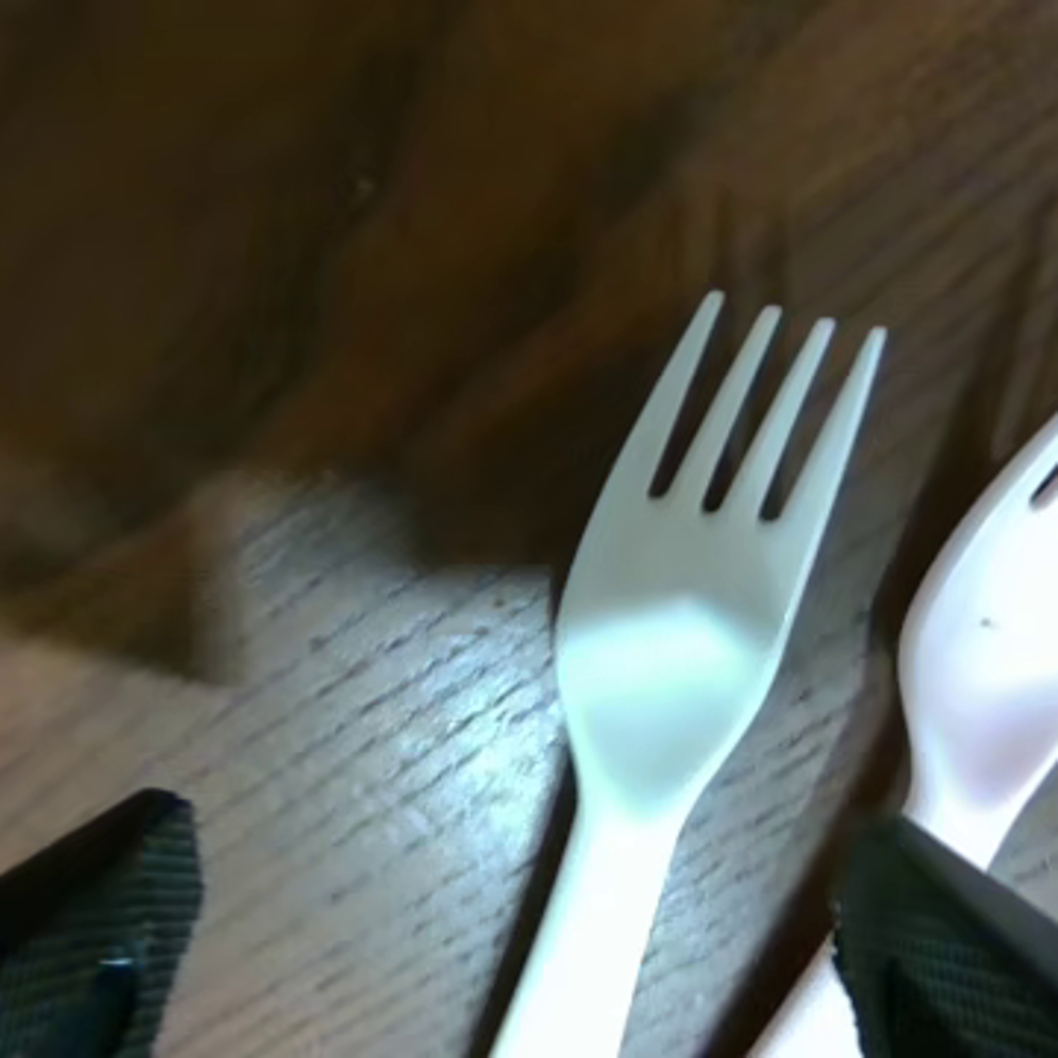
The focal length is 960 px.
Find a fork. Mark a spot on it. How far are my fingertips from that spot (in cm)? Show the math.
Where the fingertips would meet: at (509, 875), depth ≈ 9.5 cm
Fork: at (686, 583), depth ≈ 10.6 cm
Forward = object depth - fingertip depth = 10.6 - 9.5 = 1.1 cm
Right of the fingertips ≈ 2.0 cm
Down from the fingertips ≈ -2.8 cm
Distance = √(forward² + right² + down²) = √(1.1² + 2.0² + (-2.8)²) = 3.6 cm
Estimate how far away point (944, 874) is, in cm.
7.8
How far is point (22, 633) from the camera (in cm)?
11.0
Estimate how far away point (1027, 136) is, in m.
0.095
